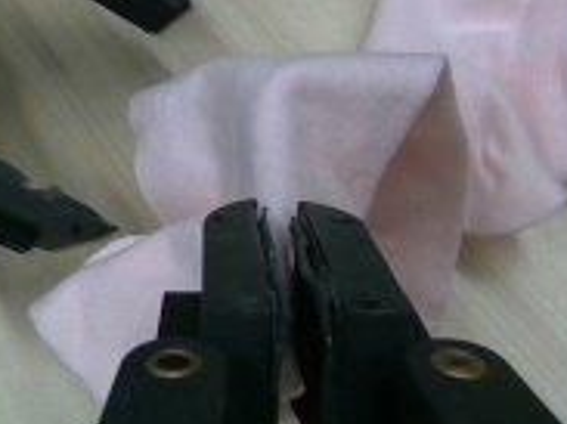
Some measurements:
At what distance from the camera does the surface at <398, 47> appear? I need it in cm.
21 cm
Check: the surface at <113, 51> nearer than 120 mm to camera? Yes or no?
No
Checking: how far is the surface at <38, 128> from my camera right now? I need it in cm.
22 cm
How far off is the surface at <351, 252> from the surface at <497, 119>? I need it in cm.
12 cm
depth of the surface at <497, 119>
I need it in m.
0.19 m
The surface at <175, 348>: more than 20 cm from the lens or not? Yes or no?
No
